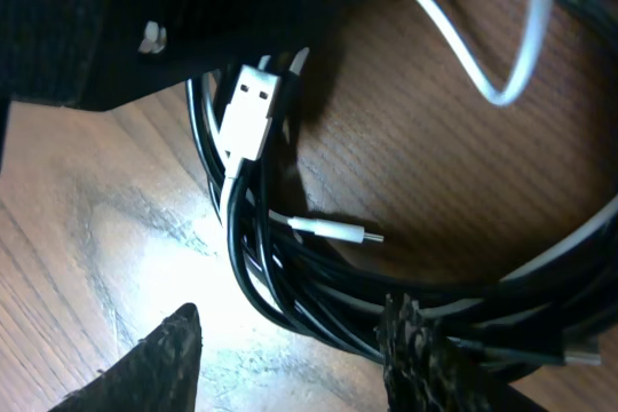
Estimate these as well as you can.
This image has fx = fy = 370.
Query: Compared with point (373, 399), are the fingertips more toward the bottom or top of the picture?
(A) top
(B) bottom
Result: A
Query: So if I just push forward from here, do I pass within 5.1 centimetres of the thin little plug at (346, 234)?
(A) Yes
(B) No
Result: A
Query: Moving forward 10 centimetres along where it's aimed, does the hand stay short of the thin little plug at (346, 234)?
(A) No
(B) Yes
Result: A
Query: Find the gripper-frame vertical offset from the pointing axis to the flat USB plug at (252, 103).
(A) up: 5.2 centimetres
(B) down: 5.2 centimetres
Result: A
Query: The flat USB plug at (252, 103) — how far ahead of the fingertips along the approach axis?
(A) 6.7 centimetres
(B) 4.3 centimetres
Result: B
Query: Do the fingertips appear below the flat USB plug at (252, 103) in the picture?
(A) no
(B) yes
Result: B
